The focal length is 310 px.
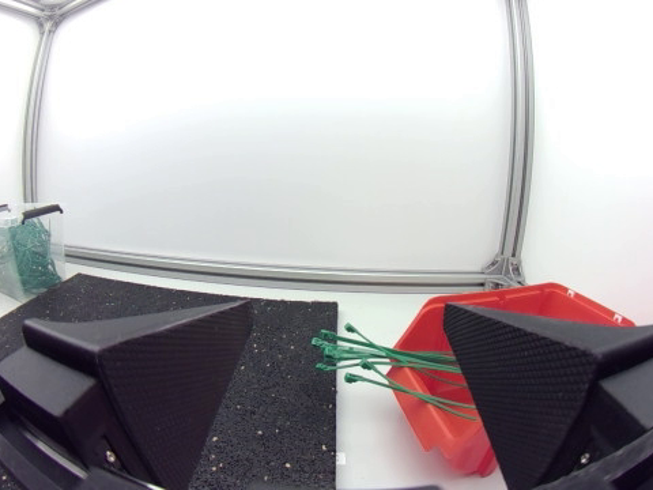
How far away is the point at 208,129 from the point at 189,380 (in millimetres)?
629

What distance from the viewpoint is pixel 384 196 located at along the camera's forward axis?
610mm

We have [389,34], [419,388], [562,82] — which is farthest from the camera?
[389,34]

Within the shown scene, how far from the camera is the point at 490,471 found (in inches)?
7.44

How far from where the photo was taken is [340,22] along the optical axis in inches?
20.28

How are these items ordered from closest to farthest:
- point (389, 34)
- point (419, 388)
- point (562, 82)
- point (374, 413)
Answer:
point (419, 388), point (374, 413), point (562, 82), point (389, 34)

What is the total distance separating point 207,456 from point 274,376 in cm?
13.7

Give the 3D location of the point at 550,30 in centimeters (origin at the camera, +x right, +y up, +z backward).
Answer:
(43.1, 41.9, -37.4)

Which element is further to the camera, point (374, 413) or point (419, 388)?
point (374, 413)

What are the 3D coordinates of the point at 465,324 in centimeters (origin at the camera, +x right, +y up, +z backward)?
(4.1, -2.4, -8.3)

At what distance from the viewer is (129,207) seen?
0.643 metres

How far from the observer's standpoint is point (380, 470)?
0.715ft

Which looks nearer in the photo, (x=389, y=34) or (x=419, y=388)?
(x=419, y=388)

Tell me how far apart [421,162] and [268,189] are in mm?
315

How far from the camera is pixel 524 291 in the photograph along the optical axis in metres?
0.304

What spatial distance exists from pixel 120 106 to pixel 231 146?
339mm

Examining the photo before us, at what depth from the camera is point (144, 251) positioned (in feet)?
2.194

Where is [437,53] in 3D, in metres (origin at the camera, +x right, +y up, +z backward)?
(0.224, 0.397, -0.523)

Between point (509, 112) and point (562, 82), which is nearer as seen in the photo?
point (562, 82)

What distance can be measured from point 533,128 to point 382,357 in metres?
0.560

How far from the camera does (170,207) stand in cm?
63.8

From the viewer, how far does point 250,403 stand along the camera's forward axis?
0.285m

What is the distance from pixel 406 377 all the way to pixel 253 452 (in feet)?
0.504
